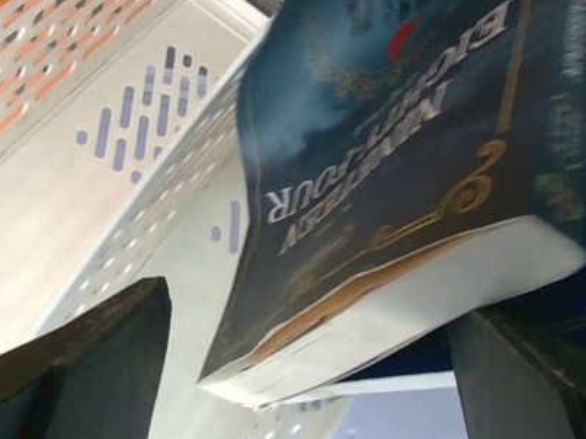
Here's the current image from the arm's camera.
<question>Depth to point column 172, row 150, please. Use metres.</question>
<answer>0.217 m.</answer>
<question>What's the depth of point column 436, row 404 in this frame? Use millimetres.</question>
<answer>337 mm.</answer>
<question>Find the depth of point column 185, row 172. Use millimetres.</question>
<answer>267 mm.</answer>
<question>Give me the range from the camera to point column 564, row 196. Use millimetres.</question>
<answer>100 mm.</answer>
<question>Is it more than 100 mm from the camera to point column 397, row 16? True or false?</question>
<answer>True.</answer>
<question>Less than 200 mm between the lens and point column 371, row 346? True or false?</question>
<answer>True.</answer>
